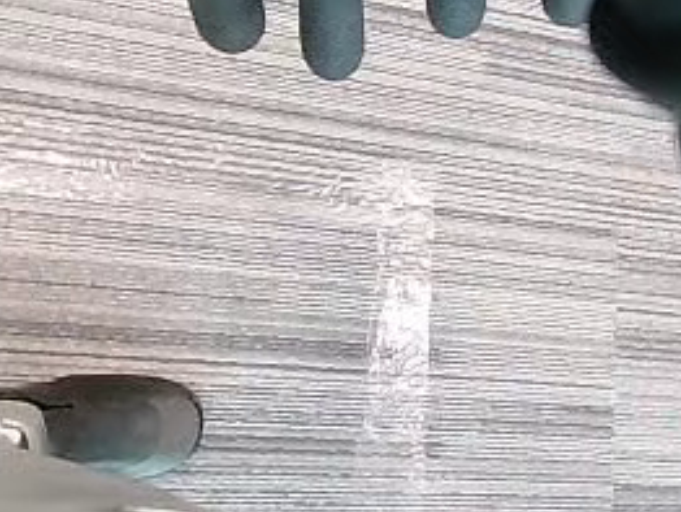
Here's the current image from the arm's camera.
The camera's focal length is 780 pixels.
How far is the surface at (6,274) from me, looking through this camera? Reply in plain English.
Depth: 52.4 cm.
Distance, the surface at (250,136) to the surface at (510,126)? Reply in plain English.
About 20.9 cm.
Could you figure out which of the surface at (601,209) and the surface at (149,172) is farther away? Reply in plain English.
Probably the surface at (601,209).
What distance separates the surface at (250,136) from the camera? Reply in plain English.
Looks like 56.4 cm.
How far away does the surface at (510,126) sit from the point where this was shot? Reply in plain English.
That's 61.6 cm.
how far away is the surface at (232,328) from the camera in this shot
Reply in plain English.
The camera is 55.7 cm from the surface at (232,328).
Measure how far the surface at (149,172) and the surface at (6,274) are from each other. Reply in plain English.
About 11.0 cm.
